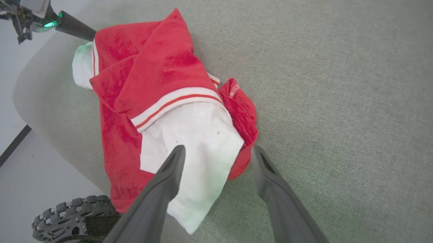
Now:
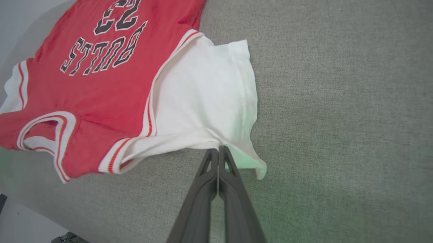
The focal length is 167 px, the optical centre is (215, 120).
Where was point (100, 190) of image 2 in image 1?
hidden
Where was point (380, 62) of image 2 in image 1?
out of view
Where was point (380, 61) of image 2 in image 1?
out of view
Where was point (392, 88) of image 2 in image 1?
out of view
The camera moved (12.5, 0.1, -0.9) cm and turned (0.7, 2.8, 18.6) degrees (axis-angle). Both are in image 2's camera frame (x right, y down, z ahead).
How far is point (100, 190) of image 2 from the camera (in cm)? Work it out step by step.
In image 1: hidden, so can't triangulate
Depth ≈ 18.6 cm
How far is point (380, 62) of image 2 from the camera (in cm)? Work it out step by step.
In image 1: out of view, so can't triangulate
Depth ≈ 13.7 cm
